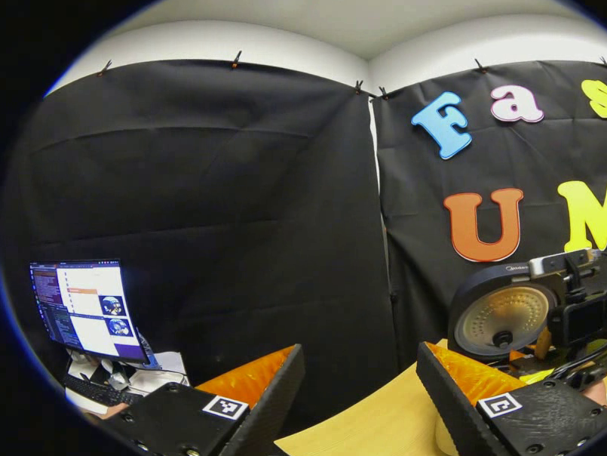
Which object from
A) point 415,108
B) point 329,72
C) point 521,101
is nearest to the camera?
point 521,101

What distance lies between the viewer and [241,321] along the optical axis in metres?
0.718

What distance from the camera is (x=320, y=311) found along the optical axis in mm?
850

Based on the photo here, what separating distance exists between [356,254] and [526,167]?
78.3 cm

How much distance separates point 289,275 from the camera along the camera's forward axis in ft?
2.672

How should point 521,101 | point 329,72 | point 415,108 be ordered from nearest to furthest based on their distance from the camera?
point 521,101 → point 415,108 → point 329,72

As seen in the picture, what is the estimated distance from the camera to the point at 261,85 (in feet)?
2.587

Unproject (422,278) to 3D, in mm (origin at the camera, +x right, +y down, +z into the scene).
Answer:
(491, 243, 894)

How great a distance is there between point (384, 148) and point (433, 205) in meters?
0.406

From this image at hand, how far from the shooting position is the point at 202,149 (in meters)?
0.696

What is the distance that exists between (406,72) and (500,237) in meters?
1.559

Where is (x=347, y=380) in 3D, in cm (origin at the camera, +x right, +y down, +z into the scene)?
(14.7, 74.8, 84.3)

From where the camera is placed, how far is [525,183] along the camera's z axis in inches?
21.84

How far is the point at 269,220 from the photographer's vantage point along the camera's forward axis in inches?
31.53

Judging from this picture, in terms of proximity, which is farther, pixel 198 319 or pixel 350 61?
pixel 350 61

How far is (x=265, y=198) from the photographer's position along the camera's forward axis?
799 mm

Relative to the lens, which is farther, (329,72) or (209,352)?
(329,72)

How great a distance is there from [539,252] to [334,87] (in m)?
1.171

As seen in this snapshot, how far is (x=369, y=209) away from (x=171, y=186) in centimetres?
77.9

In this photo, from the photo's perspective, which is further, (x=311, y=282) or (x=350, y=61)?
(x=350, y=61)

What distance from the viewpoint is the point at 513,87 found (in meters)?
0.525

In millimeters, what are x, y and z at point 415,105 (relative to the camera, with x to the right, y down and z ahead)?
(478, -677, 916)

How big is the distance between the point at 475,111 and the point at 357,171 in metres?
0.606
